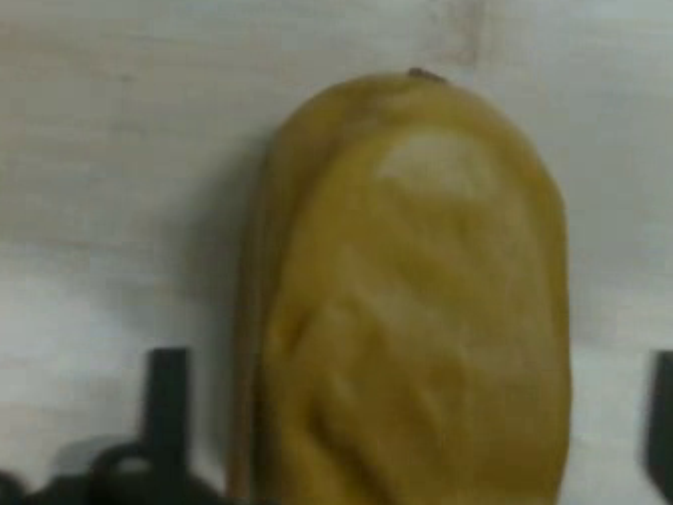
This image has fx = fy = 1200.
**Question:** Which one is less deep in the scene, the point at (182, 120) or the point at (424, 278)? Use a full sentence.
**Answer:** Weighing the point at (182, 120) against the point at (424, 278) for camera distance, the nearer is the point at (424, 278).

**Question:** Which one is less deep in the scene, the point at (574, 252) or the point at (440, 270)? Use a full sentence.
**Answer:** Weighing the point at (574, 252) against the point at (440, 270) for camera distance, the nearer is the point at (440, 270).

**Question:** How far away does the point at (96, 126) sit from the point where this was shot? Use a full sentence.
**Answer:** Seen from the camera, the point at (96, 126) lies at a depth of 224 millimetres.

